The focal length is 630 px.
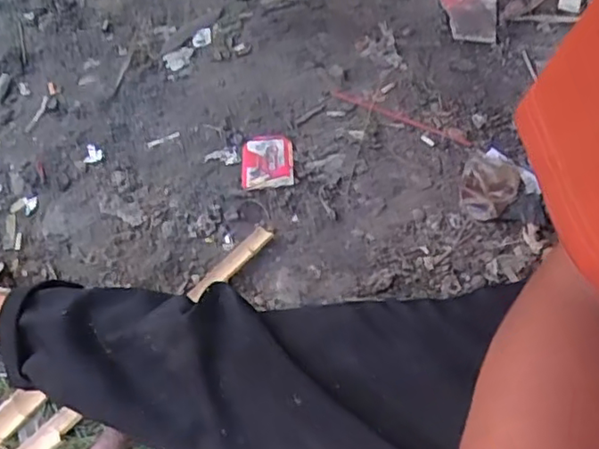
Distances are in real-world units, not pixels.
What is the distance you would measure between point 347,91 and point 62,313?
0.596 m

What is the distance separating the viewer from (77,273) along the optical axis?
0.865 metres

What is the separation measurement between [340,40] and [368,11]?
10.8 centimetres

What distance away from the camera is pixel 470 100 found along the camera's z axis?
1041 millimetres

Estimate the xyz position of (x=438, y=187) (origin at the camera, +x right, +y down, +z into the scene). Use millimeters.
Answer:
(206, -54, 944)

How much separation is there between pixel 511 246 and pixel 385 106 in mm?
315

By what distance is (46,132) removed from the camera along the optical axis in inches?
41.79

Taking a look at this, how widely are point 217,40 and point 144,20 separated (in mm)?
170

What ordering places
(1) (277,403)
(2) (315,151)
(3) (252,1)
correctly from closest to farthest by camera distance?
(1) (277,403)
(2) (315,151)
(3) (252,1)

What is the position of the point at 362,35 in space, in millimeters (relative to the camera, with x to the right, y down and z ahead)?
(112, -338, 1148)

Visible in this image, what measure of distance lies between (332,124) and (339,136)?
3.1 centimetres

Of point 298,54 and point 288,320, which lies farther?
point 298,54

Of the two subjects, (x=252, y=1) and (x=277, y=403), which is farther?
(x=252, y=1)

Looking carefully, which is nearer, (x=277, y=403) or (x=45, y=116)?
(x=277, y=403)

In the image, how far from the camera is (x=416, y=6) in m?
1.203

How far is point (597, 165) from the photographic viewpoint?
0.902 ft

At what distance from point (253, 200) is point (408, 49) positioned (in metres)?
0.418

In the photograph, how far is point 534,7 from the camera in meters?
1.185

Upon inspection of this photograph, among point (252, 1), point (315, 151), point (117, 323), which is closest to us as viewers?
point (117, 323)

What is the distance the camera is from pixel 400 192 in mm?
939

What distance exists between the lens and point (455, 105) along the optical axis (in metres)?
1.032

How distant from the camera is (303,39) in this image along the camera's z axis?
1132 millimetres

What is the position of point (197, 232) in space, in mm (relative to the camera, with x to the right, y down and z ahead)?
(-145, 12, 894)
